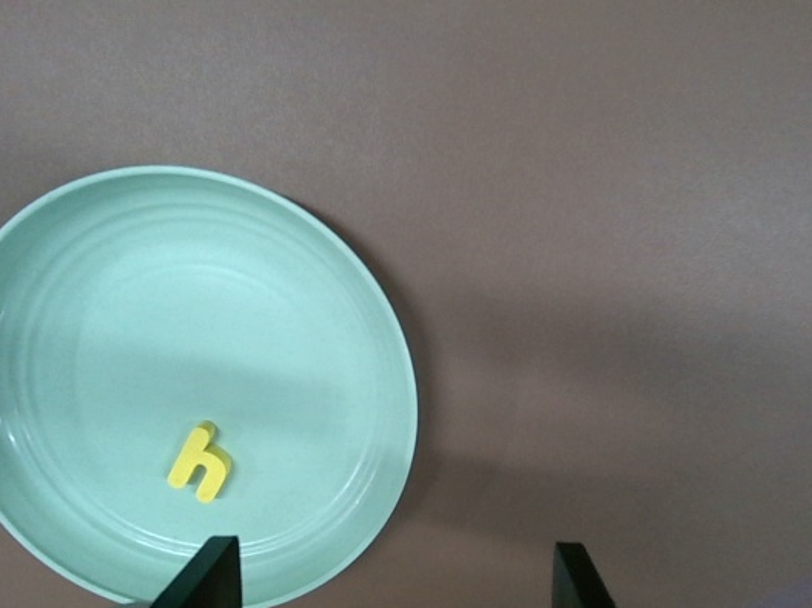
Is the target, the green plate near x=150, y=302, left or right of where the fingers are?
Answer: Left.
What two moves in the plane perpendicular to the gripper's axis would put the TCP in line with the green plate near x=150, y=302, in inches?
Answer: 4.6 inches to the left, 2.9 inches up.
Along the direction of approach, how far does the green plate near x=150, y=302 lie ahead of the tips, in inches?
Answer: 4.2 inches.
